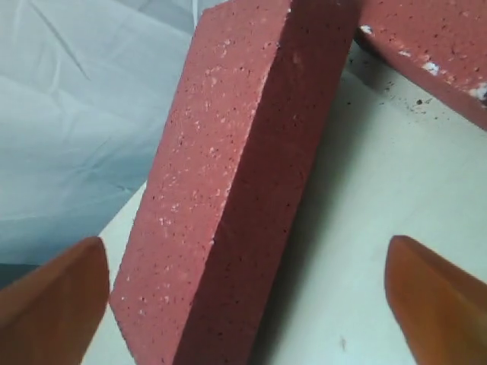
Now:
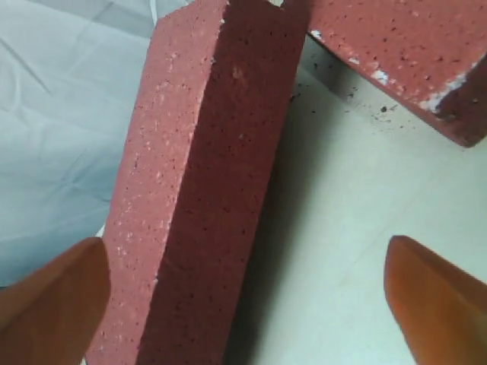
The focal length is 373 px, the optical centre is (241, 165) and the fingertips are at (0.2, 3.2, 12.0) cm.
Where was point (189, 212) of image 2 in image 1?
[245, 182]
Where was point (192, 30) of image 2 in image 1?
[252, 18]
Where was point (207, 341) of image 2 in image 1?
[249, 303]
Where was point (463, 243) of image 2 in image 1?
out of view
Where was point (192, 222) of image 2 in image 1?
[247, 191]
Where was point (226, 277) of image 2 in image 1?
[270, 244]
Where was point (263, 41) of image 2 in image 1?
[320, 31]
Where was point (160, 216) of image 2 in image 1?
[215, 185]
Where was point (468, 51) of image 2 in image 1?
out of view
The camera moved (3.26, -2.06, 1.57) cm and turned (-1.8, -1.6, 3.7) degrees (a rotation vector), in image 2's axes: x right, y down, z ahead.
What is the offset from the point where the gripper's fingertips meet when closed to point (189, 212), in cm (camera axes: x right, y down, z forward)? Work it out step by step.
Match in image 1: (245, 182)
Lens distortion: small
With the camera's turn undone = (245, 182) rotated by (1.8, 1.6, -3.7) degrees = (256, 170)
Parallax in x = 256 - 189 = 67 px
Pixels from centre = 256 - 241 = 15 px
Depth = (focal length * move right - pixels from centre * move ahead) / parallax = (373 * 3.26 - 15 * 1.57) / 67 = (1215.98 - 23.55) / 67 = 1192.43 / 67 = 17.8 cm
Right of the camera = (x - centre x) * depth / focal length = (189 - 241) * 17.8 / 373 = -2.5 cm
Down from the camera = (y - centre y) * depth / focal length = (212 - 165) * 17.8 / 373 = 2.2 cm
From the fingertips = (right, down, depth) - fingertips = (-2.5, 2.2, 17.8) - (0.2, 3.2, 12.0) = (-2.7, -1.0, 5.8) cm
Would closing now pinch that exact spot? no
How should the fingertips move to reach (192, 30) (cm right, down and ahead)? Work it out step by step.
Match in image 1: (252, 18)
Lens distortion: small
With the camera's turn undone = (252, 18) rotated by (1.8, 1.6, -3.7) degrees = (253, 3)
Parallax in x = 253 - 192 = 61 px
Pixels from centre = 253 - 241 = 12 px
Depth = (focal length * move right - pixels from centre * move ahead) / parallax = (373 * 3.26 - 12 * 1.57) / 61 = (1215.98 - 18.84) / 61 = 1197.14 / 61 = 19.6 cm
Right of the camera = (x - centre x) * depth / focal length = (192 - 241) * 19.6 / 373 = -2.6 cm
Down from the camera = (y - centre y) * depth / focal length = (30 - 165) * 19.6 / 373 = -7.1 cm
From the fingertips = (right, down, depth) - fingertips = (-2.6, -7.1, 19.6) - (0.2, 3.2, 12.0) = (-2.8, -10.3, 7.6) cm
Would closing now pinch that exact spot? no
